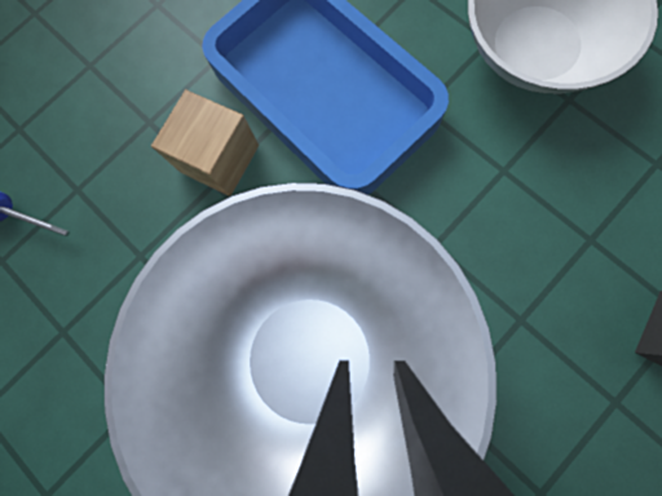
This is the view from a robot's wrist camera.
The tray near (327,87) — depth?
About 24.3 cm.
Find out if the spot at pixel (560,282) is farther than 42 cm from the camera
Yes or no?
No.
Distance of the screwdriver near (7,208) from camera < 11 cm? Yes or no?
No.
Is the gap between the camera and the cube near (207,142) smaller than 40 cm? Yes or no?
Yes.
Find the distance between the cube near (207,142) and the screwdriver near (7,208).
About 12.9 cm.
i need the depth for the spot at pixel (526,332)
About 21.2 cm.
For this image, determine the depth of the spot at pixel (634,82).
About 23.6 cm.
